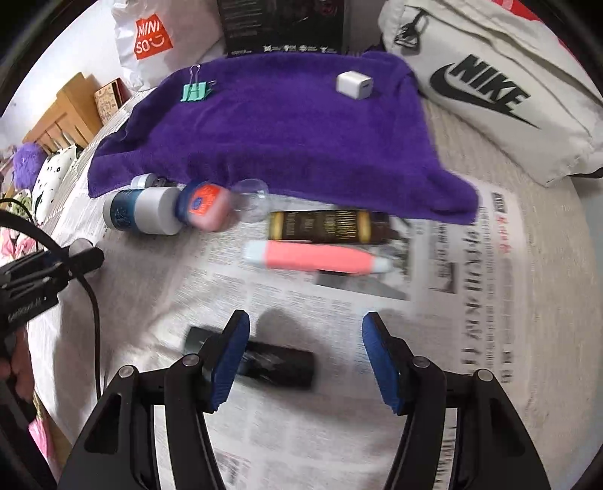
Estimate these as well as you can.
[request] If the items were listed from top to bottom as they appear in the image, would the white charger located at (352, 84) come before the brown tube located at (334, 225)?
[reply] yes
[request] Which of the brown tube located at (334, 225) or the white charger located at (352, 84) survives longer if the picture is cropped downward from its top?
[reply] the brown tube
